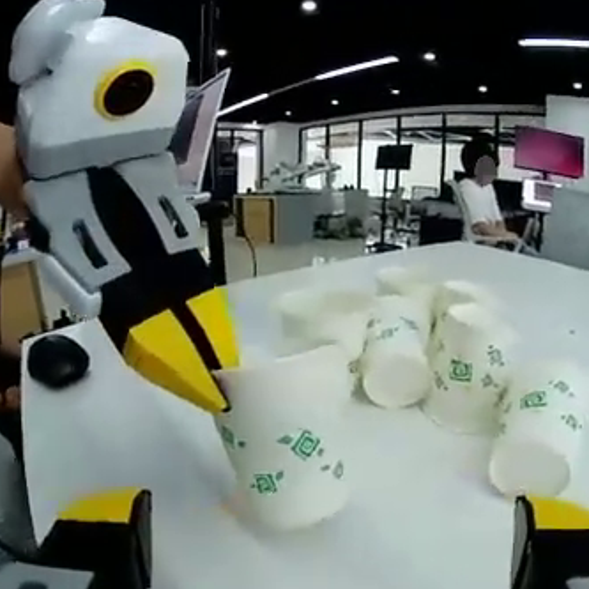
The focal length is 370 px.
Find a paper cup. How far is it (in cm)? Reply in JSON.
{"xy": [282, 425], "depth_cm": 14.7}
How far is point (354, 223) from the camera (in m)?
5.242
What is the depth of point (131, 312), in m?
0.129
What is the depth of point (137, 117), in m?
0.127
